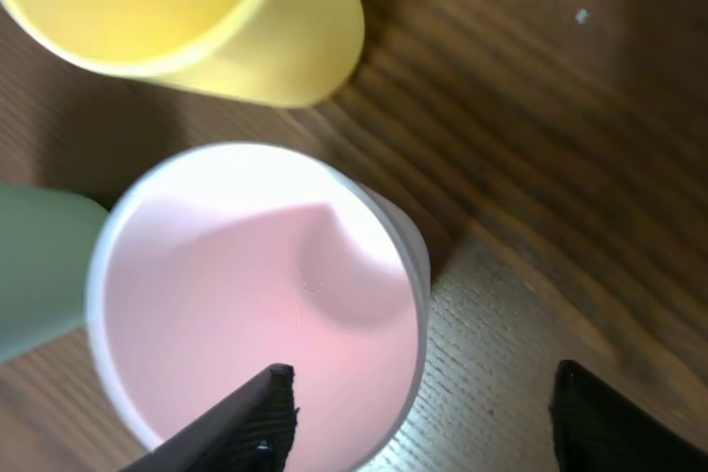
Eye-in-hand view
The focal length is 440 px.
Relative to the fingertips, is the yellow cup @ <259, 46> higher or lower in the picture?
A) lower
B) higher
B
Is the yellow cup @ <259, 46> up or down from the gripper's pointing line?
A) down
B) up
B
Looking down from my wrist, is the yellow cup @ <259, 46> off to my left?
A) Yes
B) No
A
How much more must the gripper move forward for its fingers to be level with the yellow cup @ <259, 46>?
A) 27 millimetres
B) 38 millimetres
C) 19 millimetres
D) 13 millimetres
B
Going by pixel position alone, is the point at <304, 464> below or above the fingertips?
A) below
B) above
A
